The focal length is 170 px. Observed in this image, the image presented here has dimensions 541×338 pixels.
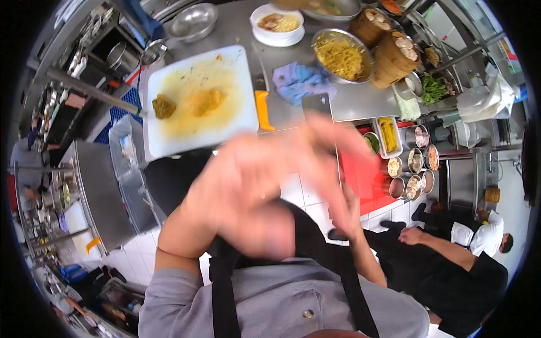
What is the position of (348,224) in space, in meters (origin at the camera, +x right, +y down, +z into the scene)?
(0.179, 0.150, 0.363)

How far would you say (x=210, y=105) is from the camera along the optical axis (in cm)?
49.3

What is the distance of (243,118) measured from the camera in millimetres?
512

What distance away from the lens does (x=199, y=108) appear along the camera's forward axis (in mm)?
492

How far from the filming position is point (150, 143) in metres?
0.491

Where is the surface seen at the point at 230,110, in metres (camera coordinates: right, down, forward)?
(-0.128, -0.155, 0.502)

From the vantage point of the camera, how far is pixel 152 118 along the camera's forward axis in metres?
0.489

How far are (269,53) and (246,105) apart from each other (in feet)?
0.775

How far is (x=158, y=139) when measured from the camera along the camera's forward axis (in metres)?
0.487

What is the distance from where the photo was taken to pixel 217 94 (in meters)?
0.495

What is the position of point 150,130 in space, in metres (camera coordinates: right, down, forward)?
(-0.429, -0.106, 0.489)

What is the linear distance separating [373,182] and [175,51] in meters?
1.202

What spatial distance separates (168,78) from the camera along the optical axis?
494 millimetres

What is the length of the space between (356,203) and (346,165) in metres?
0.546

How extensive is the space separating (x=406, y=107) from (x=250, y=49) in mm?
680

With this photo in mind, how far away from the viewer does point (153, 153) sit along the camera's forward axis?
490 millimetres
